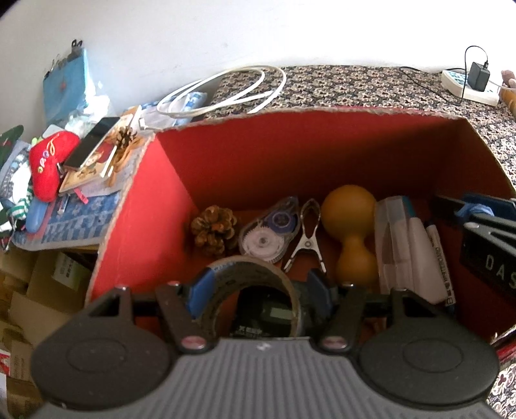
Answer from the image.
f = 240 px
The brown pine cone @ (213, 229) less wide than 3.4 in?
yes
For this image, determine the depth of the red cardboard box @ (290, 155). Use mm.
Roughly 206 mm from the viewpoint.
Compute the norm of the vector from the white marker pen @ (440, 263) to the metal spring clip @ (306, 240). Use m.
0.145 m
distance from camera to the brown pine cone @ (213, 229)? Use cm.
It's roughly 22.3 cm from the lens.
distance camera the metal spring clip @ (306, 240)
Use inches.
About 9.0 in.
